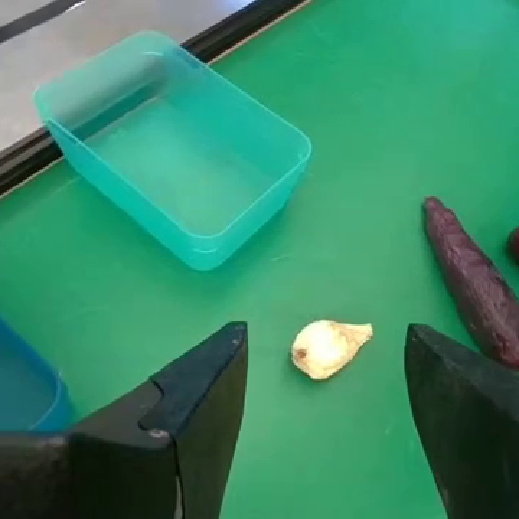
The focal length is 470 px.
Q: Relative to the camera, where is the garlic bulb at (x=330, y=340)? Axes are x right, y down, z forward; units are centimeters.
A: (3.7, 5.2, 31.4)
